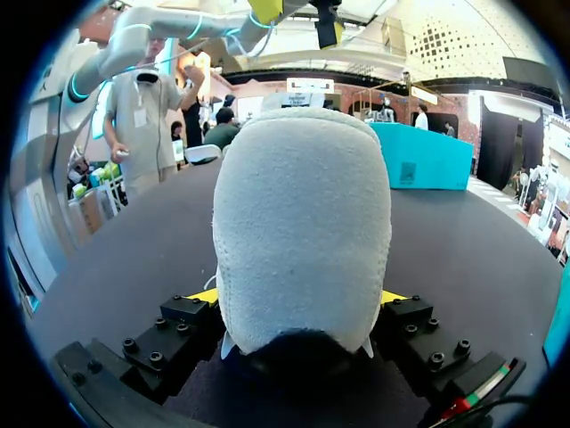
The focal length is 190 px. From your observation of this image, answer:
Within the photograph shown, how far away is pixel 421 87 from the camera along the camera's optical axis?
4.018m

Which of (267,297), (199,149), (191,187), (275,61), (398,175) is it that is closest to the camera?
(267,297)

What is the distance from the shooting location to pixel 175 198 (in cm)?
35.5

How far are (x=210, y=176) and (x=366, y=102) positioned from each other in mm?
6986

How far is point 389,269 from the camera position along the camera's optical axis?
160mm

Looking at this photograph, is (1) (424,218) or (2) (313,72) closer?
(1) (424,218)

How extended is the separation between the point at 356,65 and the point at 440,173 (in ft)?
23.881

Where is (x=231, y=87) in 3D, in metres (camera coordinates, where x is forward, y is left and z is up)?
(5.285, 2.406, 4.777)

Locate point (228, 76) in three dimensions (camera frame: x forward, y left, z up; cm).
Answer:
(505.7, 252.5, 524.4)

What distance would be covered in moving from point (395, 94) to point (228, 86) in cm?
591.0

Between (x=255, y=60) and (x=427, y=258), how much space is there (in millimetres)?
7675

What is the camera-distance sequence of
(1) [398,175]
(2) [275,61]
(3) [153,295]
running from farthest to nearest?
(2) [275,61] > (1) [398,175] > (3) [153,295]

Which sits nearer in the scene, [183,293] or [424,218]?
[183,293]

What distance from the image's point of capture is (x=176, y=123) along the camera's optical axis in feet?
8.066

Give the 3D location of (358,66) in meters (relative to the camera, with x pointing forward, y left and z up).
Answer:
(4.846, -2.212, 5.534)

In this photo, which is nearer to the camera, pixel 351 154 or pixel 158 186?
pixel 351 154

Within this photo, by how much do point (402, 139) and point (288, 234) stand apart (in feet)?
1.227

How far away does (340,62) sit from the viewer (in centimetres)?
486.7

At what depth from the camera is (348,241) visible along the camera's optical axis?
0.055 meters

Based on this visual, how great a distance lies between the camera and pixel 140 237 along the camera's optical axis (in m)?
0.213

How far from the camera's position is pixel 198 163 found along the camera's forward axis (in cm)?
72.5

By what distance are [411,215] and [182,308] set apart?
30.4 centimetres

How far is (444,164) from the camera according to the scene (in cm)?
34.2
